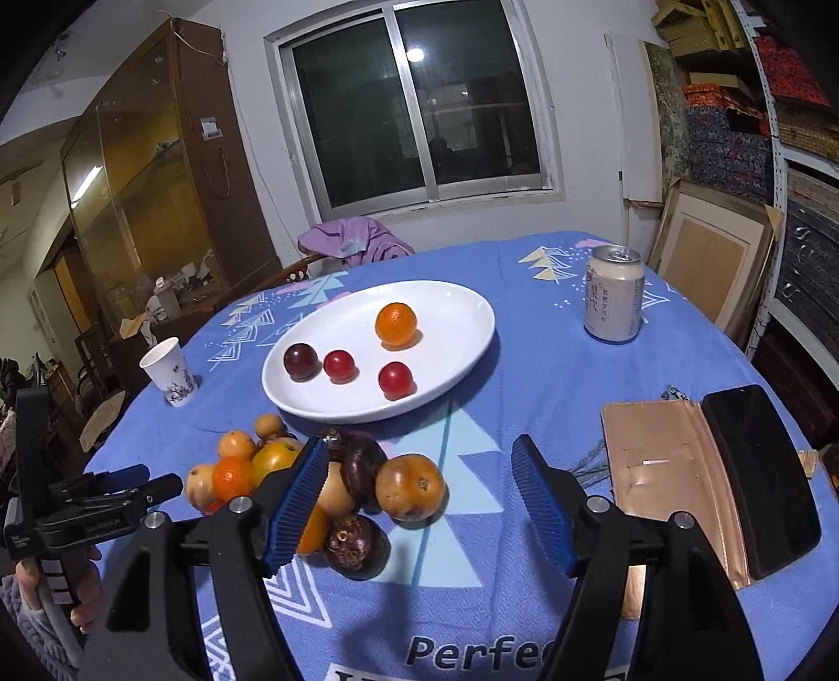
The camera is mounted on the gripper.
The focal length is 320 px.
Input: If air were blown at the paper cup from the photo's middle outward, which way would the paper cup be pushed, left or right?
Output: Left.
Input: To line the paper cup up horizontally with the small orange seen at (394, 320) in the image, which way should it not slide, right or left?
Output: Left.
